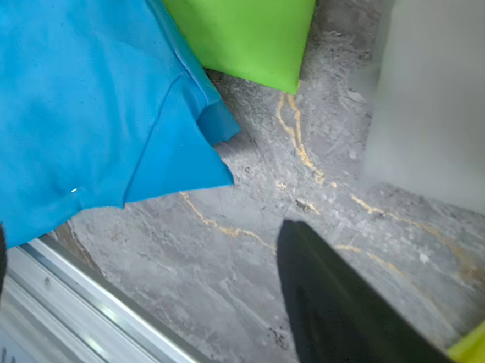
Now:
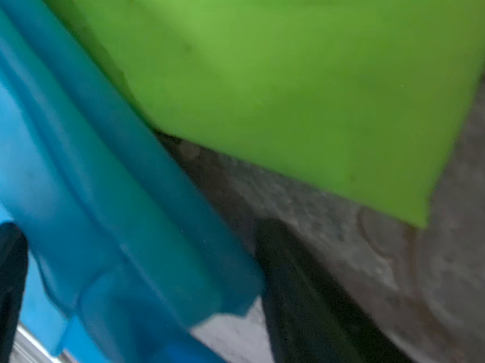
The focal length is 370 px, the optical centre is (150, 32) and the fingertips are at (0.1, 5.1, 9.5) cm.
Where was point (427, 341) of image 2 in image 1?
[307, 171]
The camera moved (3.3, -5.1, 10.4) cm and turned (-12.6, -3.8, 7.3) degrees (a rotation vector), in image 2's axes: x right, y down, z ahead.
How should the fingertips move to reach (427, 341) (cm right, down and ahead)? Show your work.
Match in image 1: (307, 171)
Lens distortion: small
Corrected for the turn = (307, 171) rotated by (12.6, 3.8, -7.3) degrees = (339, 65)
Shift in y = 65 - 341 = -276 px
Pixels from centre = 65 - 32 = 33 px
Depth = (focal length × move down - pixels from centre × move ahead) / shift = (370 × (-5.1) - 33 × 10.4) / (-276) = (-1887 - 343.2) / (-276) = -2230.2 / (-276) = 8.1 cm
Right of the camera ≈ 6.1 cm
Down from the camera ≈ 6.3 cm
From the fingertips = (right, down, depth) - fingertips = (6.1, 6.3, 8.1) - (0.1, 5.1, 9.5) = (6.0, 1.2, -1.4) cm
Is that point where the fingertips would close? no
